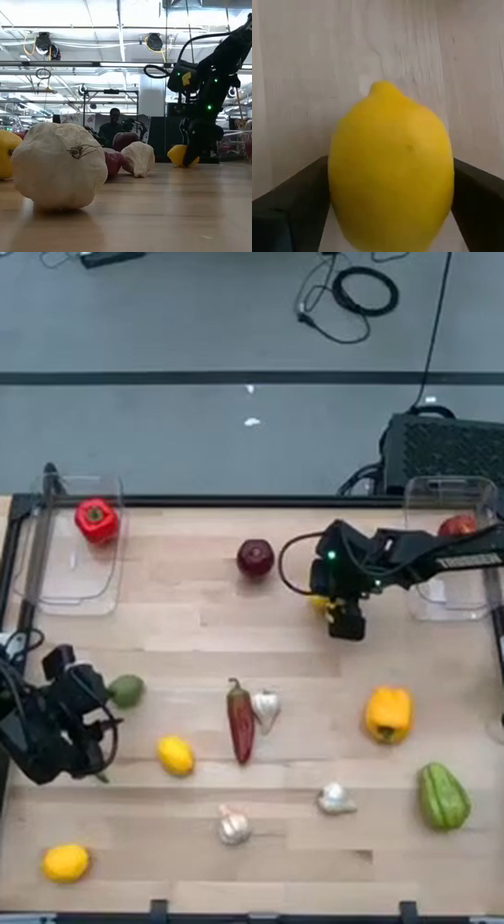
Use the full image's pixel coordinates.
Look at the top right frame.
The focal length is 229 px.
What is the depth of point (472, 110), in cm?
12.6
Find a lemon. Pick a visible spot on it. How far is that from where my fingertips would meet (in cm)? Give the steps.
Where the fingertips would meet: at (389, 165), depth ≈ 10.9 cm
Lemon: at (390, 168), depth ≈ 7.4 cm
Forward = object depth − fingertip depth = 7.4 − 10.9 = -3.5 cm
Right of the fingertips ≈ -0.3 cm
Down from the fingertips ≈ -0.5 cm
Total distance = √(forward² + right² + down²) = √((-3.5)² + (-0.3)² + (-0.5)²) = 3.5 cm
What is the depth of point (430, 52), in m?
0.125
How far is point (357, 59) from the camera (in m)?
0.119
